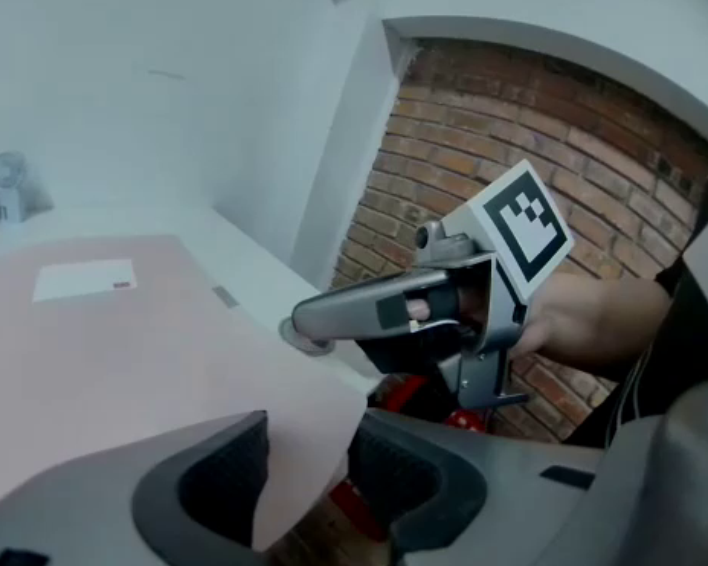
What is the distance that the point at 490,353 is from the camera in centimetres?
13.8

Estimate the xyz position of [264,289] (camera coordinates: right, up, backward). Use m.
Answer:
(-0.120, -0.007, -0.296)

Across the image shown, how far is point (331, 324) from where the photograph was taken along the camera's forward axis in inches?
5.69

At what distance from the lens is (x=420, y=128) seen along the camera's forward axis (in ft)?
1.944

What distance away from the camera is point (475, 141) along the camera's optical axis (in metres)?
0.525

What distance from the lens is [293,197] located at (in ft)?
1.985

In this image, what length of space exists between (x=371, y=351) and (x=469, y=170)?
1.885ft

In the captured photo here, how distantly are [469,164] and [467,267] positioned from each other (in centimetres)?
55.3

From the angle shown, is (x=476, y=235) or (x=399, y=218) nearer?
(x=476, y=235)

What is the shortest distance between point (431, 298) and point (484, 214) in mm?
56

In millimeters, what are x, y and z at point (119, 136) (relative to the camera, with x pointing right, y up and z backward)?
(-447, 316, -273)

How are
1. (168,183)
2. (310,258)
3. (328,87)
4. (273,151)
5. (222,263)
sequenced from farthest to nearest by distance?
(310,258) > (273,151) > (328,87) > (168,183) > (222,263)

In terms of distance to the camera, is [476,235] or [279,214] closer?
[476,235]

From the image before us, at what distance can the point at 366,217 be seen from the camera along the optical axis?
0.714 metres

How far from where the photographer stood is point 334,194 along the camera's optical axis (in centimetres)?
65.1

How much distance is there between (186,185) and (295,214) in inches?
11.52

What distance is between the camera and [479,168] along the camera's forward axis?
530 mm

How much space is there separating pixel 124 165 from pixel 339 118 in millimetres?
516

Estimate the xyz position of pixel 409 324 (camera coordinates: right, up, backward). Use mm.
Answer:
(33, -24, -136)

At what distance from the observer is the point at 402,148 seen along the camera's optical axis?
24.74 inches

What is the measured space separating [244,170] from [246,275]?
16.05 inches

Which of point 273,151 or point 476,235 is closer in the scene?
point 476,235

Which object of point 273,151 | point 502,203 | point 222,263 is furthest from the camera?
point 273,151
